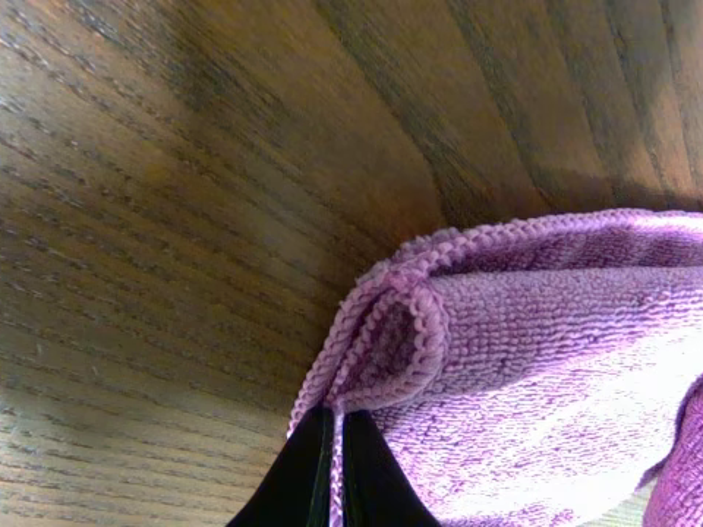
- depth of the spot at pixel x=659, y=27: 8.9 centimeters
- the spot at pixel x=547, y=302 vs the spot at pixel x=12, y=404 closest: the spot at pixel x=12, y=404
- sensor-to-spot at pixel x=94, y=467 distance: 8.0 centimeters
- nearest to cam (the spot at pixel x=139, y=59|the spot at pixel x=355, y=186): the spot at pixel x=139, y=59
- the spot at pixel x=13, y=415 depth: 6.8 centimeters
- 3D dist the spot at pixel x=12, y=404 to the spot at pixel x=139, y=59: 5.3 centimeters
